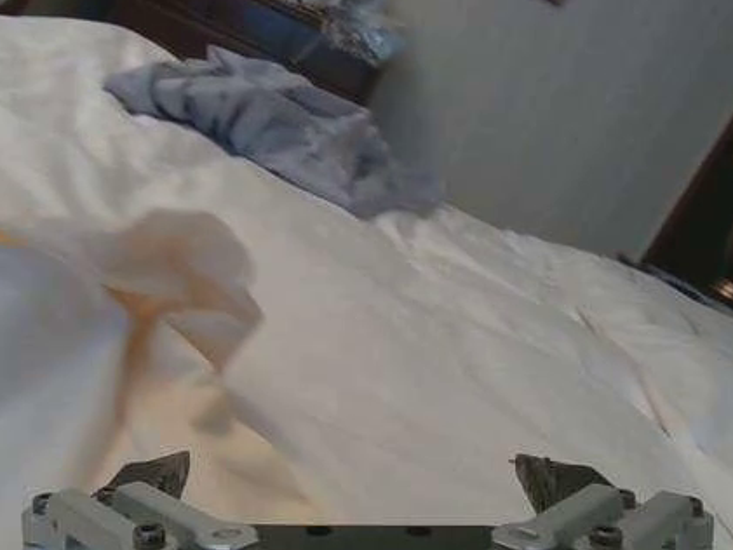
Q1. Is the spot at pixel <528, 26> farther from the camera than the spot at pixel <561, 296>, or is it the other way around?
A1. The spot at pixel <528, 26>.

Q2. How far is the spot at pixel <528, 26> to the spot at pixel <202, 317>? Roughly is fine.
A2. Around 3.3 m.

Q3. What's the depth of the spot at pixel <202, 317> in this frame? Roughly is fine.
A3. Around 0.3 m.

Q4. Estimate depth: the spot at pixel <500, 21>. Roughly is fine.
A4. Around 3.3 m.

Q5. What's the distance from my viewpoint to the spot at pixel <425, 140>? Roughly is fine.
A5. Around 3.5 m.

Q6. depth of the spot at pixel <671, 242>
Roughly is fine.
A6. Around 3.4 m.

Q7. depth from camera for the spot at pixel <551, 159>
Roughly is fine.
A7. Around 3.5 m.

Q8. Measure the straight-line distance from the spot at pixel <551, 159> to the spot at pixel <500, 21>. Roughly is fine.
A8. Around 0.7 m.

